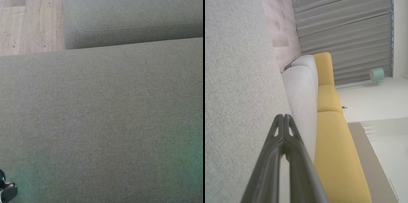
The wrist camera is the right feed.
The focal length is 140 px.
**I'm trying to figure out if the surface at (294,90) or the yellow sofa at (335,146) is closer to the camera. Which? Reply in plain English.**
Pretty sure it's the surface at (294,90).

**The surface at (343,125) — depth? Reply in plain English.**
Maybe 1.49m.

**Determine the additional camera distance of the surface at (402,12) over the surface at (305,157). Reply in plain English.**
Something like 3.10m.

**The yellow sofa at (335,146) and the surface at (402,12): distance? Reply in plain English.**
It comes to 3.45m.

